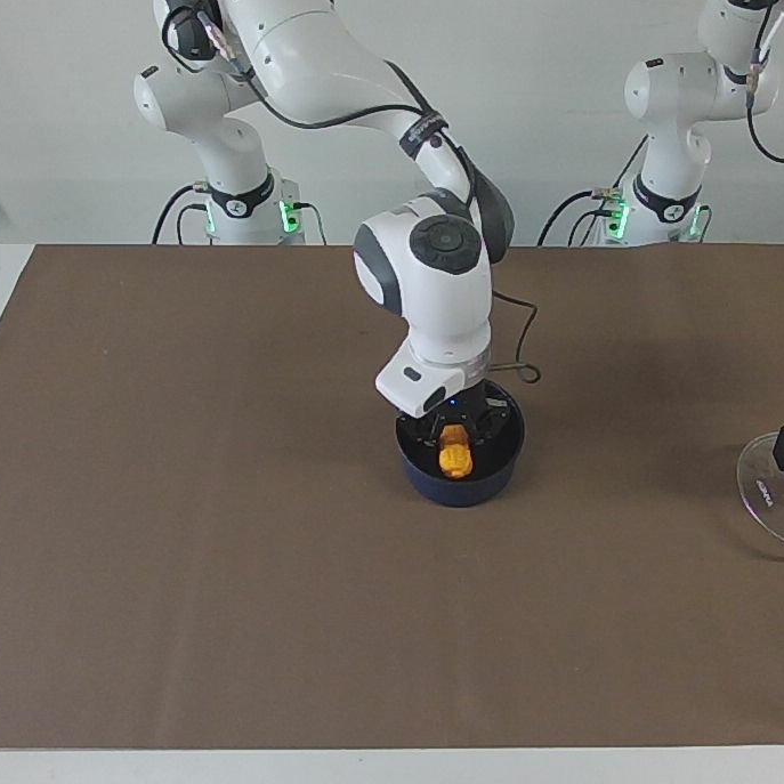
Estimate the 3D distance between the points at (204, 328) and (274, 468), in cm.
29.4
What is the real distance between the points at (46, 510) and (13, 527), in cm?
4.3
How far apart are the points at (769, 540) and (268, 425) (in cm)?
70.5
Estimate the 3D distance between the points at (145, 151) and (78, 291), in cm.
80.7
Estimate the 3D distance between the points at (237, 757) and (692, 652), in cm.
53.7
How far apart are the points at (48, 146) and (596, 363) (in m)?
1.549
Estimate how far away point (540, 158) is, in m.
1.864
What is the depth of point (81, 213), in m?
1.987
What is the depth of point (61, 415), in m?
1.024
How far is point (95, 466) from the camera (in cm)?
97.6
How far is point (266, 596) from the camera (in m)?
0.873
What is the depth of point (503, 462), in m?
0.990
